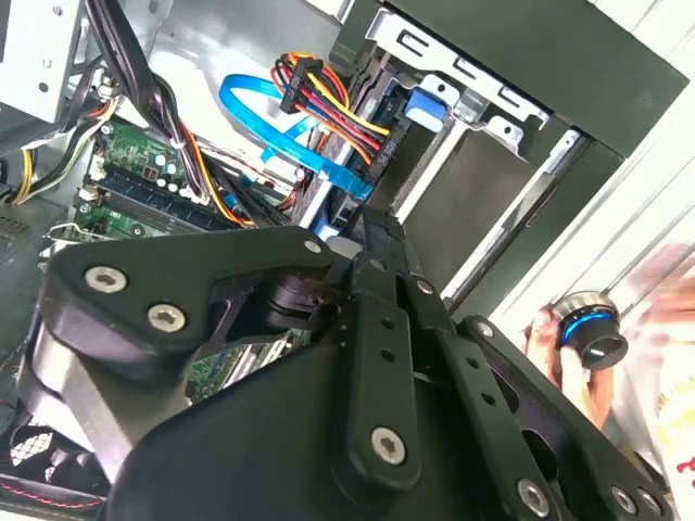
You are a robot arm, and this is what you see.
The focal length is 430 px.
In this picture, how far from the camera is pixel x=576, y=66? Roughly 6.4 inches.
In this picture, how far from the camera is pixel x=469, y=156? Roughly 12.0 inches.
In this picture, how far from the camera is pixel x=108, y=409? Roughly 2.5 inches.
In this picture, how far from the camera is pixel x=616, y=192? Roughly 15.0 inches.
